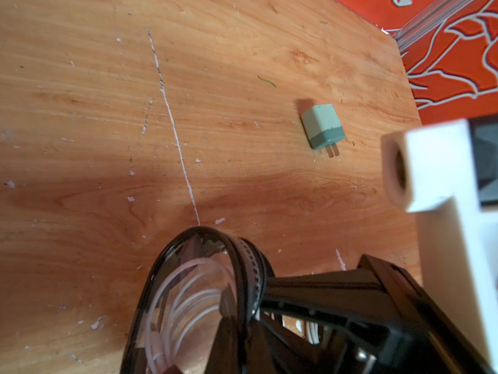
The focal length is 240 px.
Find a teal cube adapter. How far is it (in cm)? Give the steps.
Location: (323, 126)
Edge pixels: (315, 105), (333, 155)
Size in the image = sqrt((333 - 315)**2 + (155 - 105)**2) = 53 px
True size ~ 6.3 cm
Depth = focal length * true size / size in the image = 240 * 6.3 / 53 = 28.5 cm
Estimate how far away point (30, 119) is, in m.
0.151
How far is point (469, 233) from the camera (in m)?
0.091
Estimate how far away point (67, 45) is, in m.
0.174
